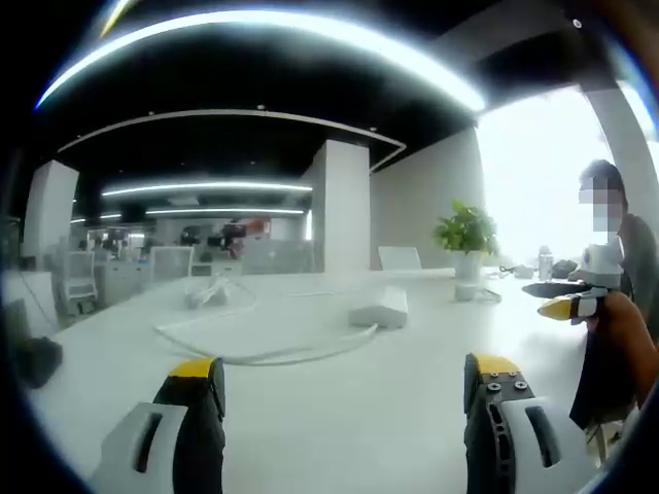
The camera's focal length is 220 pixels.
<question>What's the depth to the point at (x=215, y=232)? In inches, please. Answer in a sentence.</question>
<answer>The point at (x=215, y=232) is at a depth of 146.5 in.</answer>
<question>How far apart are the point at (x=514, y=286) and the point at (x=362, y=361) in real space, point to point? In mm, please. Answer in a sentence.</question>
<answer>The real-world distance between the point at (x=514, y=286) and the point at (x=362, y=361) is approximately 702 mm.</answer>
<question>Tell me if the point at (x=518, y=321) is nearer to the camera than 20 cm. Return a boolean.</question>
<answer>False</answer>
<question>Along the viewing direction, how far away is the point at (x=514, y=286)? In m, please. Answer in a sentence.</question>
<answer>The point at (x=514, y=286) appears at a camera distance of 0.584 m.</answer>
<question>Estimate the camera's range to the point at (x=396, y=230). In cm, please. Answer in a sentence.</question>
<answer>In this image, the depth of the point at (x=396, y=230) is roughly 331.5 cm.</answer>
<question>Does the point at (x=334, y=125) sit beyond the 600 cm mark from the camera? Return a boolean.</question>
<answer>False</answer>
